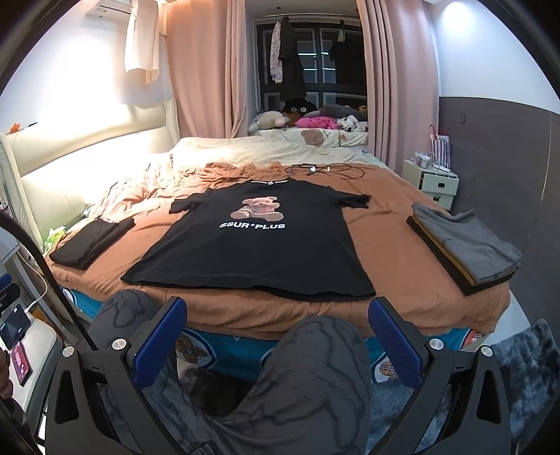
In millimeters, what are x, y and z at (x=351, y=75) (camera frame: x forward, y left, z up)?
(2139, -936, 2019)

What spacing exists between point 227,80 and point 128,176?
3.835 feet

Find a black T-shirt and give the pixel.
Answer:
(251,245)

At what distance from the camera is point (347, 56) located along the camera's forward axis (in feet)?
6.586

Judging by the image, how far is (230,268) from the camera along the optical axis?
1.413ft

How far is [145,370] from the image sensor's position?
0.210ft

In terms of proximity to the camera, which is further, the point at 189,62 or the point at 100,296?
the point at 189,62

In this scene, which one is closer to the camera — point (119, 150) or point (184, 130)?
point (119, 150)

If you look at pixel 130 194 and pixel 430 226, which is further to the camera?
pixel 130 194

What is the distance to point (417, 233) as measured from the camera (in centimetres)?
52.6

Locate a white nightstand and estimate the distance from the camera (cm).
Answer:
(434, 182), 131.9 cm

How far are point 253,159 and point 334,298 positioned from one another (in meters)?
1.067

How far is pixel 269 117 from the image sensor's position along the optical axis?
1775mm

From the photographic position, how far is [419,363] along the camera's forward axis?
0.204 feet

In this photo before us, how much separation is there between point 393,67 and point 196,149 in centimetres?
177.1

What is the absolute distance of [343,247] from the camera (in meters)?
0.480

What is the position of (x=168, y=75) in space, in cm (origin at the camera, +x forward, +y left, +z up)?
(140.9, 97.0, 142.8)

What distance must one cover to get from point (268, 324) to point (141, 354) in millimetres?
320

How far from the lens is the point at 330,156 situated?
4.353ft
